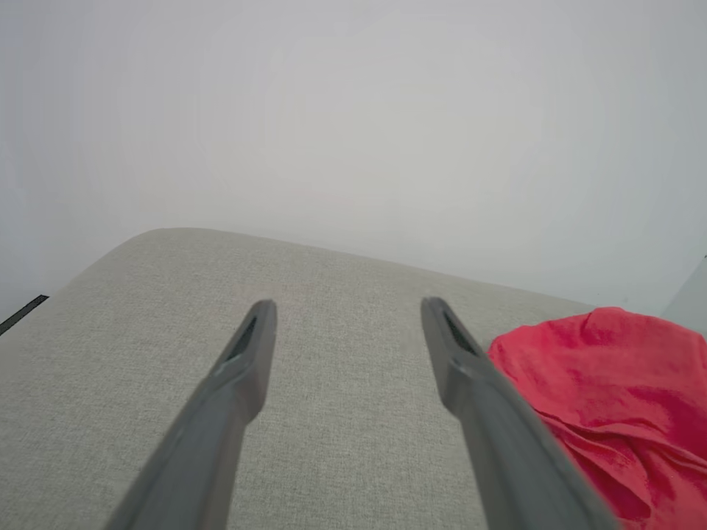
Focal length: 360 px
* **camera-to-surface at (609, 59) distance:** 55.2 cm
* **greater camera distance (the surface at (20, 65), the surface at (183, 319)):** the surface at (20, 65)
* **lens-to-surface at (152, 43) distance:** 52.2 cm
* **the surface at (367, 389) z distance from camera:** 30.0 cm
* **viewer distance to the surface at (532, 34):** 53.3 cm
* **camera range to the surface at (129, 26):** 51.1 cm
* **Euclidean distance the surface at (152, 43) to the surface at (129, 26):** 3.9 cm
